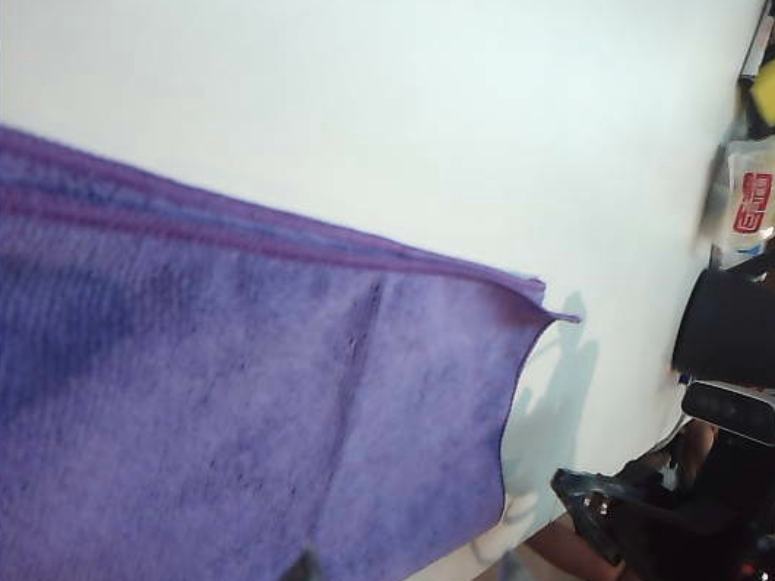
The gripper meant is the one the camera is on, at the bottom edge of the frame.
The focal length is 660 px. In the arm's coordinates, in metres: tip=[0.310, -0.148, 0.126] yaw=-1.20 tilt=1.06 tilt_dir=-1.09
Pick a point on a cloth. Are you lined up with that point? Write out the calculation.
Cloth: pixel (215, 442)
Going straight down, the gripper lands at: (41, 400)
Offset right in the image ≈ 0.041 m
Offset up in the image ≈ -0.036 m
Image right, in the arm's axes = (cos(yaw), sin(yaw)) = (cos(-1.20), sin(-1.20)) = (0.362, -0.932)
Image up, in the arm's axes = (-sin(yaw), cos(yaw)) = (0.932, 0.362)
Move = offset right × image right + offset up × image up = 0.041 × (0.362, -0.932) + (-0.036) × (0.932, 0.362) = (-0.019, -0.051) m
Goal = tip + move = (0.310, -0.148) + (-0.019, -0.051) = (0.291, -0.199) m
Distance to move = √((-0.019)² + (-0.051)²) = 0.054 m
Lined up (within 0.02 m)? 0.054 ≥ 0.02, so no
